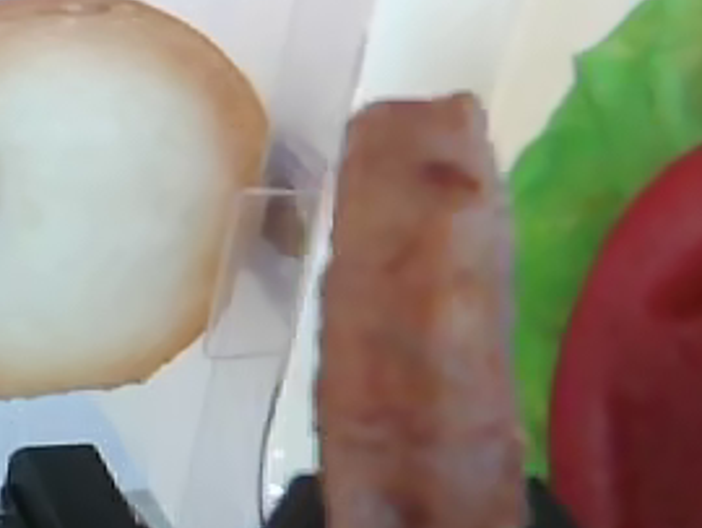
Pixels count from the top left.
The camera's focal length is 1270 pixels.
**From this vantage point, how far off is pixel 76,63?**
The camera is 273 mm from pixel 76,63.

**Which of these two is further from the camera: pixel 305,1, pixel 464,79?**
It's pixel 305,1.

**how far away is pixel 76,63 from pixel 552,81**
Around 108 mm, point to point.

